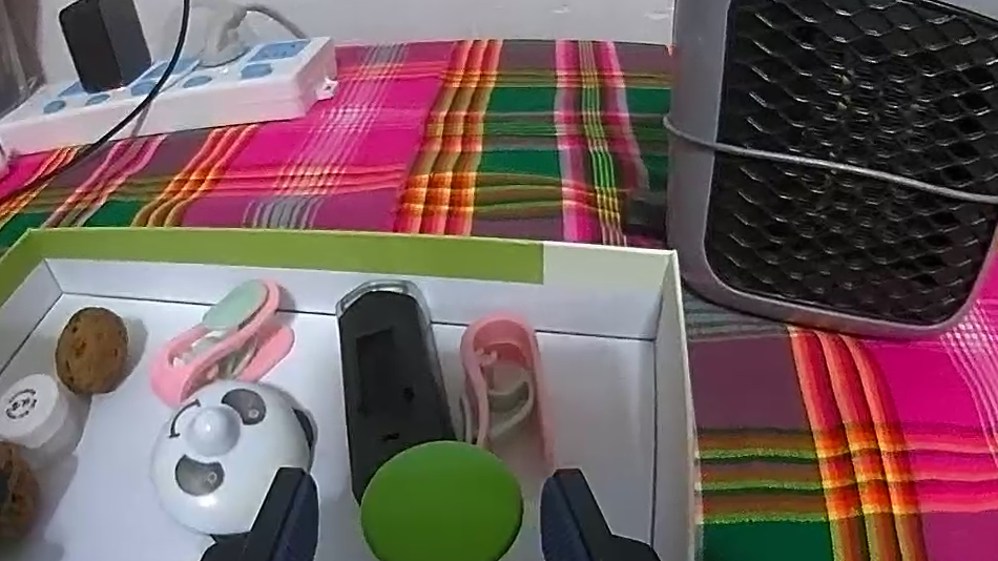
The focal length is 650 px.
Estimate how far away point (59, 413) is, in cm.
17.7
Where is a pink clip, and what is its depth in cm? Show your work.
Location: (500, 336)
Edge pixels: (463, 396), (544, 389)
Apparent size = √((544 − 463)² + (396 − 389)²) = 81 px
Real size ≈ 2.1 cm
Distance from the camera = focal length × real size / apparent size = 650 × 2.1 / 81 = 16.9 cm
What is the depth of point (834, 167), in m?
0.143
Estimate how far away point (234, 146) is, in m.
0.332
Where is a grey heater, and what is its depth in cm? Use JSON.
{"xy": [861, 85], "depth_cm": 12.9}
